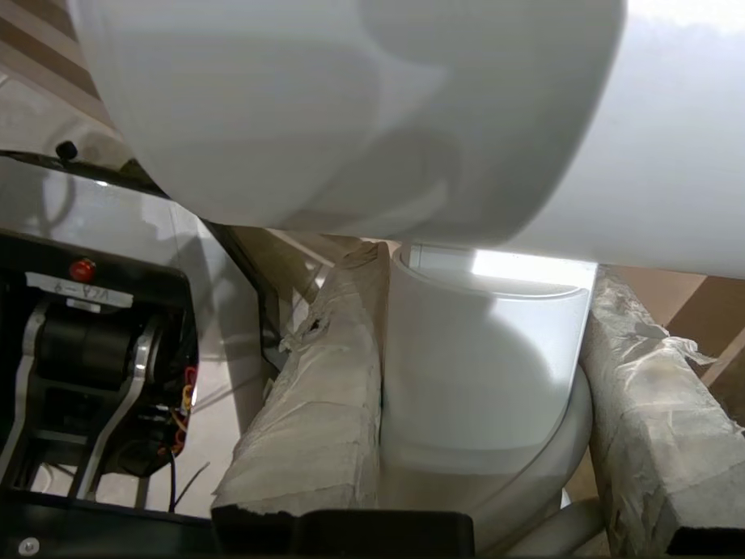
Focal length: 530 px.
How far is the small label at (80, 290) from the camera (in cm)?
64.2
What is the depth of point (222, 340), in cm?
75.4
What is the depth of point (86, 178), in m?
0.626
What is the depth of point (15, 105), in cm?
77.6
